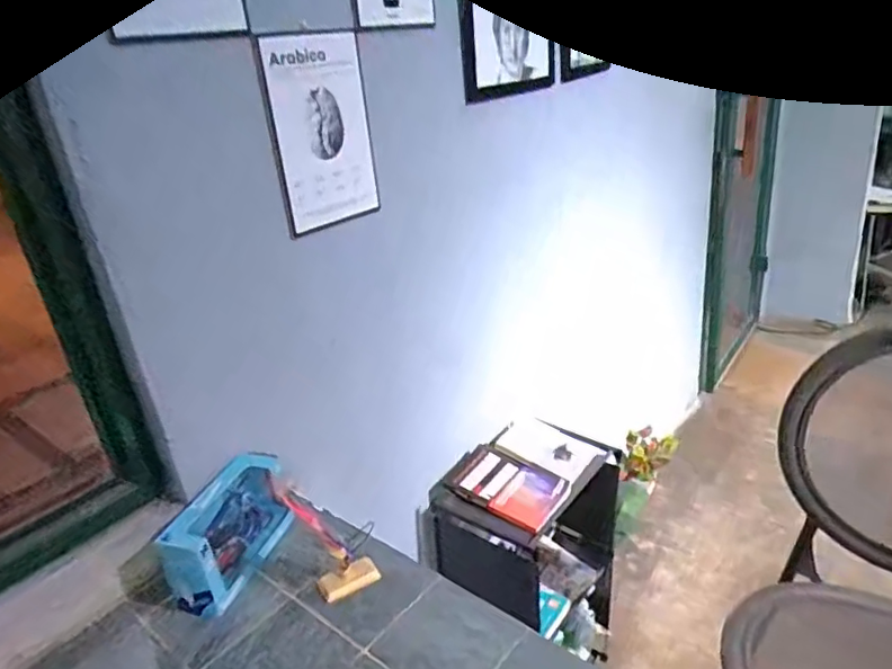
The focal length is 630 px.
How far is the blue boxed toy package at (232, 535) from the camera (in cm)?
92.9
